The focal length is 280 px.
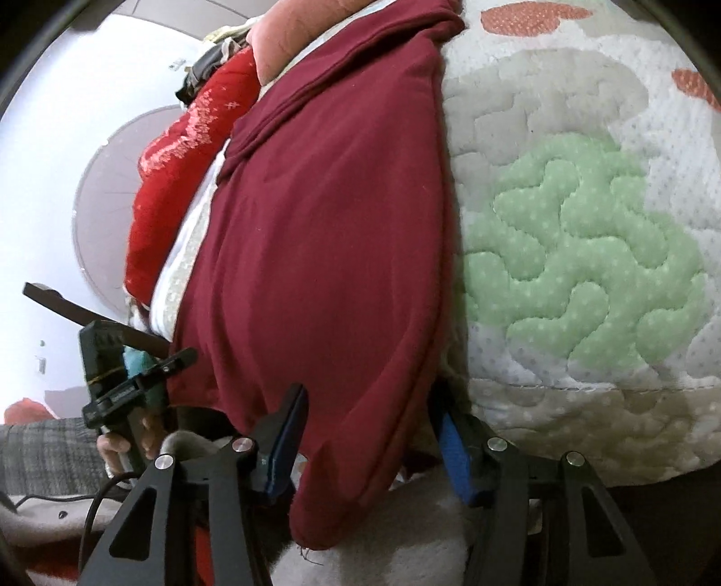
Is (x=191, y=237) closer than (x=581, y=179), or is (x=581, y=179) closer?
(x=581, y=179)

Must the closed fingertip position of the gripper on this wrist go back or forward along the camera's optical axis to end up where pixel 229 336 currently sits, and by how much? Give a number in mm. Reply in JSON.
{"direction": "forward", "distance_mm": 73}

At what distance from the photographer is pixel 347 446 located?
9.8cm

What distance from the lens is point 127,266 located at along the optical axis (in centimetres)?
51.8

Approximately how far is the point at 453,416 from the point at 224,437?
363mm

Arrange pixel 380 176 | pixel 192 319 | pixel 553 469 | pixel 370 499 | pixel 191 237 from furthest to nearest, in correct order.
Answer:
pixel 191 237 > pixel 192 319 > pixel 380 176 > pixel 370 499 > pixel 553 469

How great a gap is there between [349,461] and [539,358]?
3.01 inches

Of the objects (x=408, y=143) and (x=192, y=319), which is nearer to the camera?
(x=408, y=143)

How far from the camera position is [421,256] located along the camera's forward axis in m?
0.095

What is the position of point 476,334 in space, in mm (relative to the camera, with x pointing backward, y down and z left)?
(-88, 5, -39)

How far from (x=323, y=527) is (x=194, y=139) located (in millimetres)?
801

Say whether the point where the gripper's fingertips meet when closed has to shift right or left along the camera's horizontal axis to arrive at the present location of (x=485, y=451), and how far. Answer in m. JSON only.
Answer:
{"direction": "right", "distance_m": 0.035}

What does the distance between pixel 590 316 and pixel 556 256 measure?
0.070ft

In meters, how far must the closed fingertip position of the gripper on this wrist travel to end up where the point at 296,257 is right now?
0.082

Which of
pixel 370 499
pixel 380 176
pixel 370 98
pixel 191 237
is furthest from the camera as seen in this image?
pixel 191 237

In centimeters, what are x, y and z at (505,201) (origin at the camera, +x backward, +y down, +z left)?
(-8.1, -4.1, -5.0)

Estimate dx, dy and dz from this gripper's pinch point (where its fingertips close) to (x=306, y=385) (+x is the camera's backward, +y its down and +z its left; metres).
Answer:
(-0.013, -0.002, 0.030)

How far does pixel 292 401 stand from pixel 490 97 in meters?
0.161

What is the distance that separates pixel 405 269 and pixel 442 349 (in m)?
0.032

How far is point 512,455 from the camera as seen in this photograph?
0.213 feet

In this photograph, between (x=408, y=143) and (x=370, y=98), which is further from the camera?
(x=370, y=98)

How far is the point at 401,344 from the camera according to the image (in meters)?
0.095

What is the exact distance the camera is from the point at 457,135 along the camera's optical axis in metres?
0.097

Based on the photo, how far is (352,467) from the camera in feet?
0.310

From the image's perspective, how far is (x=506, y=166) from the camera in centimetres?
8.1

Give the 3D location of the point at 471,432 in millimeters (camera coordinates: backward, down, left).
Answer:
(-79, 36, -35)

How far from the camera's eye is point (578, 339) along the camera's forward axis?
0.065 m
